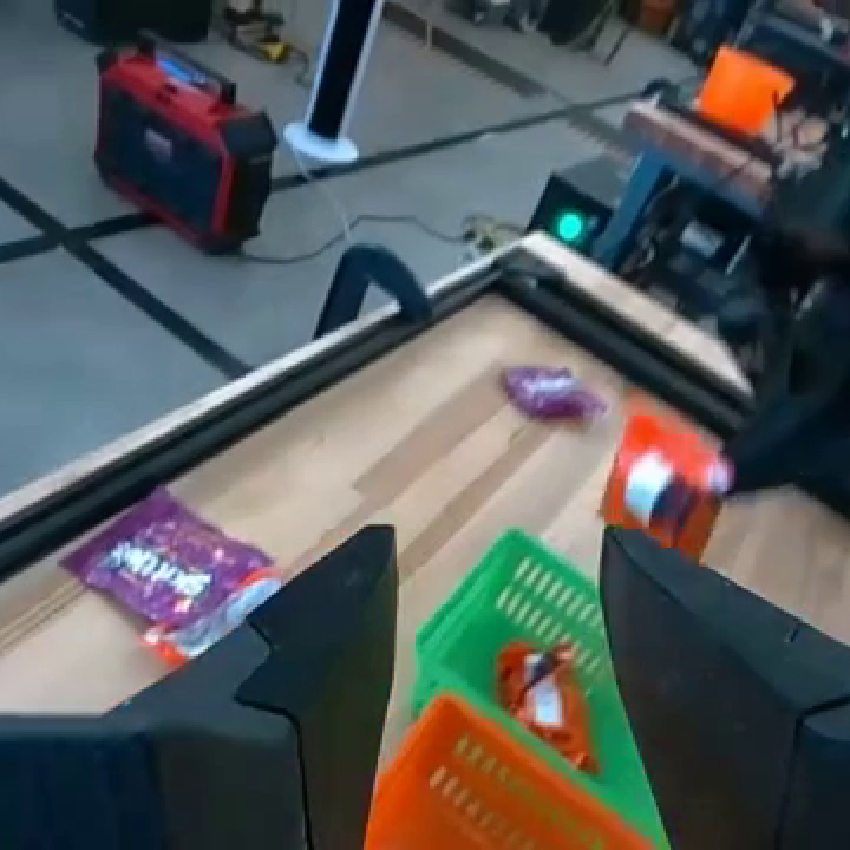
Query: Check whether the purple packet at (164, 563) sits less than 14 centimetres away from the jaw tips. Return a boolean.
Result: false
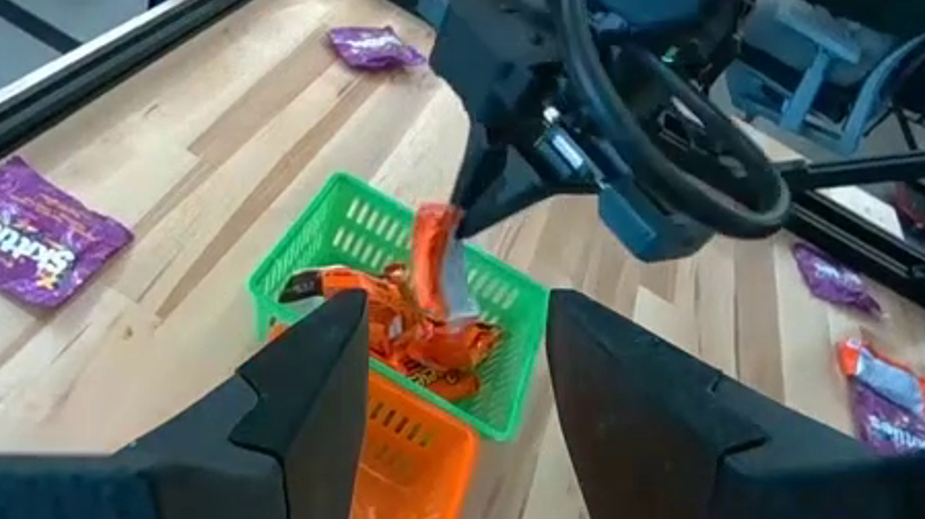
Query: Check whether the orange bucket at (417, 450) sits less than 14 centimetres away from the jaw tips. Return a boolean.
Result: false
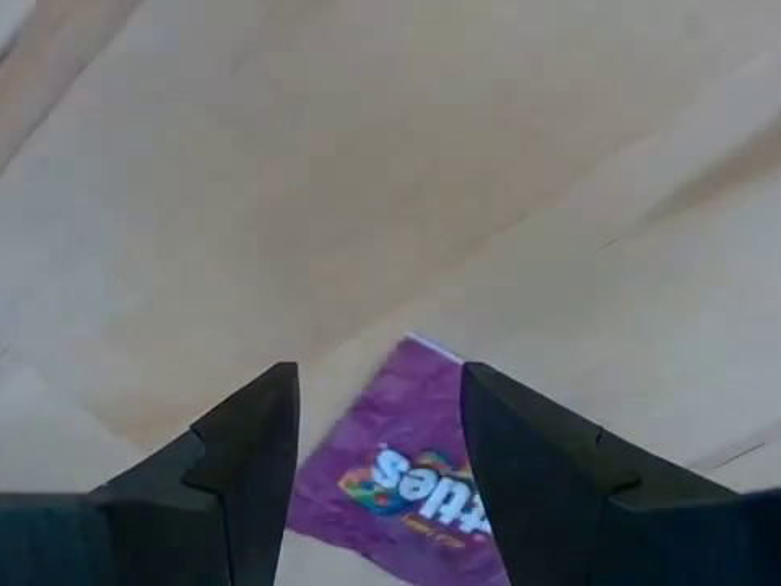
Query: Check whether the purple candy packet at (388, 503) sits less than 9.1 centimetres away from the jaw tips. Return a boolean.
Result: true
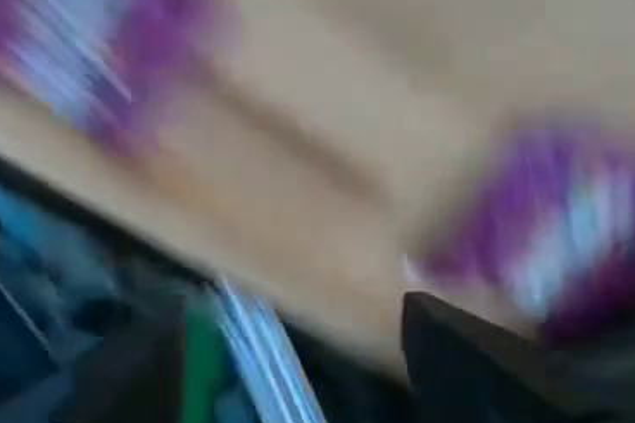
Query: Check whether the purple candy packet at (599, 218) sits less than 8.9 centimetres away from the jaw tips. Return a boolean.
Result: false
